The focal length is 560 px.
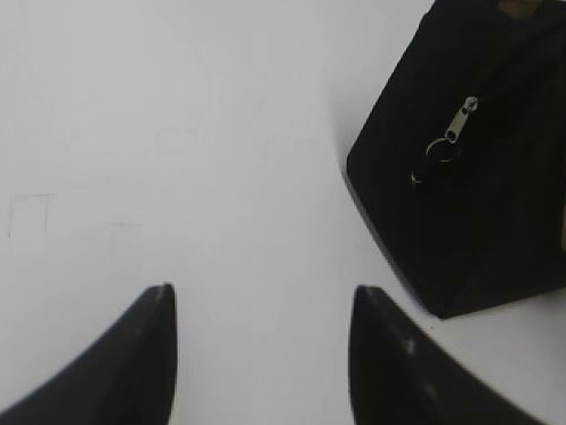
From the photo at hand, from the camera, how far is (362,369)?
110mm

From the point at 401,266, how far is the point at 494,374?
86 millimetres

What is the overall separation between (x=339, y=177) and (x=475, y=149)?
0.15 meters

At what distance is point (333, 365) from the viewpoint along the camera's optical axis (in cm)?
35.2

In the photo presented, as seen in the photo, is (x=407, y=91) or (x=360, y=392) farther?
(x=407, y=91)

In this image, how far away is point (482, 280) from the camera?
1.168ft

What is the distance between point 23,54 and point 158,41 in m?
0.13

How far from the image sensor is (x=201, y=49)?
1.806 ft

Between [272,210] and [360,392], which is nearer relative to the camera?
[360,392]

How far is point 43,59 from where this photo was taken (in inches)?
20.36

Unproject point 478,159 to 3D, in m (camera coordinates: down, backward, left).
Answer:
(-0.030, -0.322, -0.110)

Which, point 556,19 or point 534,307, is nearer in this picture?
point 556,19

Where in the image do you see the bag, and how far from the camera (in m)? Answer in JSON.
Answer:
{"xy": [492, 183], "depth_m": 0.319}

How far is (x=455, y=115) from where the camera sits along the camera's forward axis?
32.3 cm

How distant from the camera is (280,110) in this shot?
0.50m

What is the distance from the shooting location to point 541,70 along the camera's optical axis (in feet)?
0.93

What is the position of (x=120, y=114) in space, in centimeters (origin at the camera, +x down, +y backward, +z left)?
(-8.5, -47.8, 14.2)

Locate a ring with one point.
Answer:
(442, 151)

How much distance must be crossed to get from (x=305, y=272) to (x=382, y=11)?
14.47 inches
